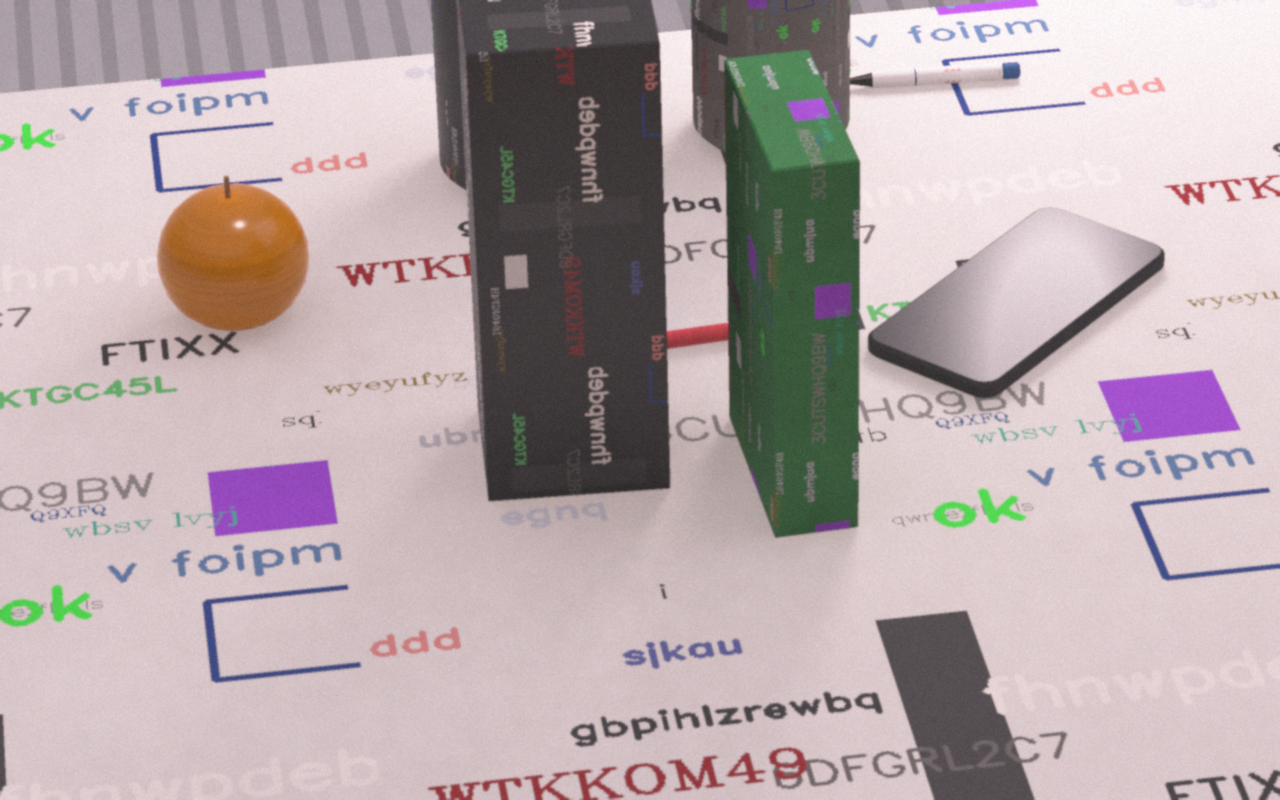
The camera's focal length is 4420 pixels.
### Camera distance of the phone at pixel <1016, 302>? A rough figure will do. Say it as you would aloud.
six feet

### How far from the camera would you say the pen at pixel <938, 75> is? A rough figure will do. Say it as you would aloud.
seven feet

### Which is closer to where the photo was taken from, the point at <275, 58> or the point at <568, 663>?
the point at <568, 663>

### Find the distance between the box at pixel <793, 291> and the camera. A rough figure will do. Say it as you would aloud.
six feet

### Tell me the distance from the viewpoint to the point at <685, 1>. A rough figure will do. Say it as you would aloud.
thirteen feet

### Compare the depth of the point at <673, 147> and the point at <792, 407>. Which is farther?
the point at <673, 147>

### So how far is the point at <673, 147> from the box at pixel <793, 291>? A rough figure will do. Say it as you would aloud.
one foot

